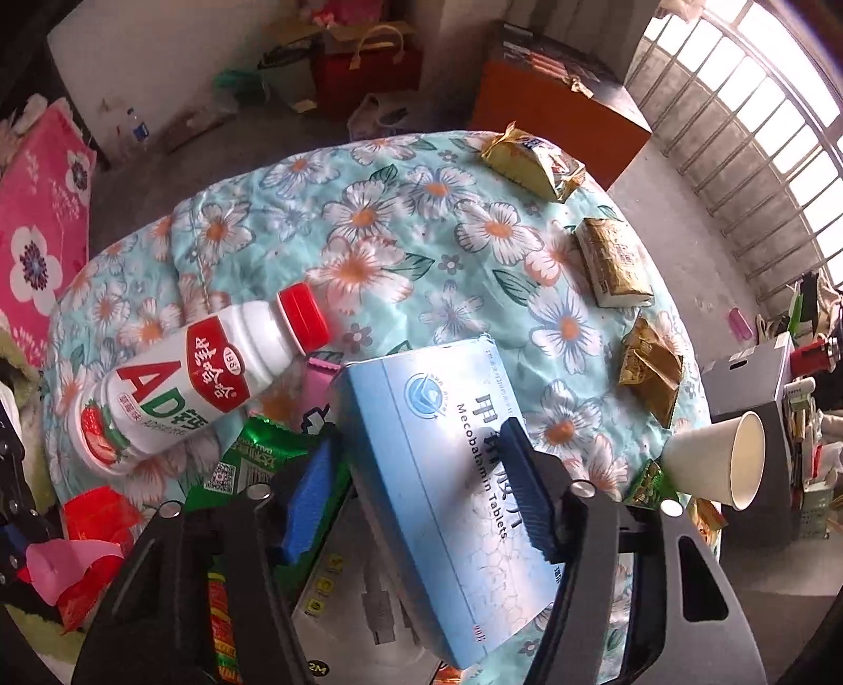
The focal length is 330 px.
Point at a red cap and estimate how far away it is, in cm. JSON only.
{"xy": [309, 326], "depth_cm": 17.5}
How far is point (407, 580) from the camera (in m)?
0.096
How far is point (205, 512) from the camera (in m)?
0.065
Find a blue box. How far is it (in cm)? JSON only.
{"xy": [422, 417], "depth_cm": 11.0}
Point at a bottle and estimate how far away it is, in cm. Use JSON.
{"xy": [147, 405], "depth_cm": 13.3}
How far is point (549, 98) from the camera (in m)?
0.535
